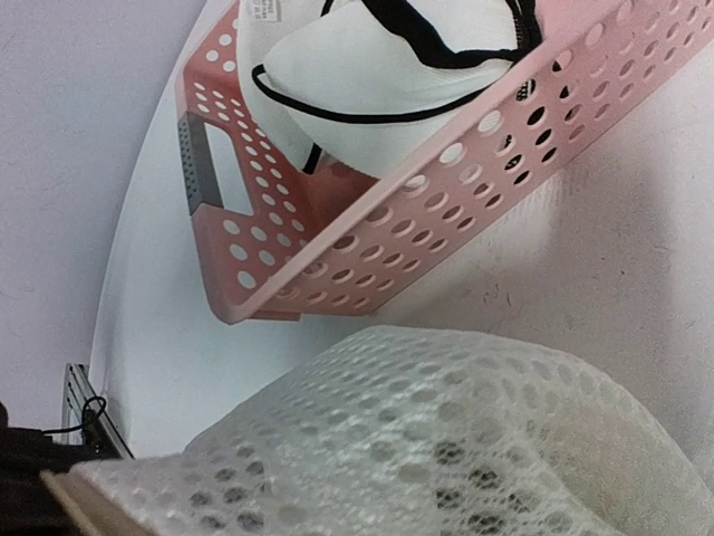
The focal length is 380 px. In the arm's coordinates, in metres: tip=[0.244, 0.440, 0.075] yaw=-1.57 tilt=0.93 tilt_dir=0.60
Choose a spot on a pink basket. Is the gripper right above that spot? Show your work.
Pink basket: at (368, 246)
Going straight down, the gripper lands at: (461, 421)
Offset right in the image ≈ -0.007 m
Offset up in the image ≈ 0.066 m
Image right, in the arm's axes = (cos(yaw), sin(yaw)) = (cos(-1.57), sin(-1.57)) = (0.001, -1.000)
Image up, in the arm's axes = (-sin(yaw), cos(yaw)) = (1.000, 0.001)
Move = offset right · image right + offset up · image up = -0.007 · (0.001, -1.000) + 0.066 · (1.000, 0.001) = (0.066, 0.007) m
Goal = tip + move = (0.244, 0.440) + (0.066, 0.007) = (0.310, 0.447) m
Distance to move = √(0.066² + 0.007²) = 0.066 m
Lined up (within 0.02 m)? 0.066 ≥ 0.02, so no
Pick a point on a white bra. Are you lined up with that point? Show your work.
White bra: at (379, 67)
Going straight down, the gripper lands at: (461, 421)
Offset right in the image ≈ -0.010 m
Offset up in the image ≈ 0.168 m
Image right, in the arm's axes = (cos(yaw), sin(yaw)) = (cos(-1.57), sin(-1.57)) = (0.001, -1.000)
Image up, in the arm's axes = (-sin(yaw), cos(yaw)) = (1.000, 0.001)
Move = offset right · image right + offset up · image up = -0.010 · (0.001, -1.000) + 0.168 · (1.000, 0.001) = (0.168, 0.010) m
Goal = tip + move = (0.244, 0.440) + (0.168, 0.010) = (0.412, 0.450) m
Distance to move = √(0.168² + 0.010²) = 0.168 m
Lined up (within 0.02 m)? 0.168 ≥ 0.02, so no
